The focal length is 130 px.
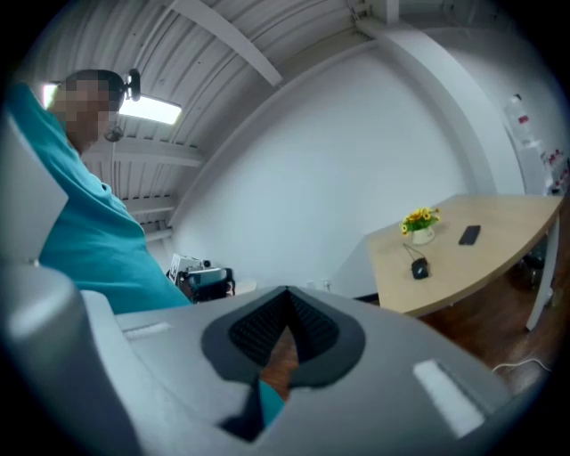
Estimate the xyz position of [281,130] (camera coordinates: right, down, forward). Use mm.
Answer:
(-54, -1092, 1350)

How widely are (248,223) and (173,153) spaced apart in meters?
1.630

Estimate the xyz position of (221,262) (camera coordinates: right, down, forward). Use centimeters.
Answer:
(-124.0, 69.5, 236.2)

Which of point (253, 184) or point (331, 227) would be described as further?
point (253, 184)

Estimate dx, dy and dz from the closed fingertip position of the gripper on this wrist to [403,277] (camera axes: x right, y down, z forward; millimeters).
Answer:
(453, 145, 294)

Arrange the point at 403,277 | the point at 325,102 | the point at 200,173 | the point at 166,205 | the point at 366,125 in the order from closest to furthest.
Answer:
the point at 403,277, the point at 366,125, the point at 325,102, the point at 200,173, the point at 166,205

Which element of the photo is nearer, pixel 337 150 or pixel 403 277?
pixel 403 277

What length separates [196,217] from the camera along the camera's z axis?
252.0cm

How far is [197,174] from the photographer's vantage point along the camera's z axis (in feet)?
6.904

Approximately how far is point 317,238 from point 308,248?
6.66 inches

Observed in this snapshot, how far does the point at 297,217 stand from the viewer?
4.828ft

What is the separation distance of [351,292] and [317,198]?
1.114 m

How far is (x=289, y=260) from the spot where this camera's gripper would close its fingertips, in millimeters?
1580

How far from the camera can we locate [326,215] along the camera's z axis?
1.321 meters

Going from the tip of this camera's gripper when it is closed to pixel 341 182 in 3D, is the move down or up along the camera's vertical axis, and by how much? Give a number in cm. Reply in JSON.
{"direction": "up", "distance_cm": 46.6}

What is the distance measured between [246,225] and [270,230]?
1.359 ft

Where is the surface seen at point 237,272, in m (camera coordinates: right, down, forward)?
(-0.849, 0.800, 2.173)

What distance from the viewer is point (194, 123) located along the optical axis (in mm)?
1445

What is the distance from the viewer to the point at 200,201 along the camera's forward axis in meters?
2.321

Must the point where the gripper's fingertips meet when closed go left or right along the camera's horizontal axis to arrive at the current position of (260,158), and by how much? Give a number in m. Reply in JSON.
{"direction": "left", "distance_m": 0.316}

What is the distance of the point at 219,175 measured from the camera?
1.945 meters

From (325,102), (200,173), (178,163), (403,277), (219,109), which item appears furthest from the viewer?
(200,173)

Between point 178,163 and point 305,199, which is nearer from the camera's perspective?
point 305,199

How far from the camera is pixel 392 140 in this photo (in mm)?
885

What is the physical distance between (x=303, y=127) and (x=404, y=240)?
138.1 cm

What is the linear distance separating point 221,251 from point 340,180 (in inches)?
87.31

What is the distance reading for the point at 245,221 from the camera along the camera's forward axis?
72.85 inches
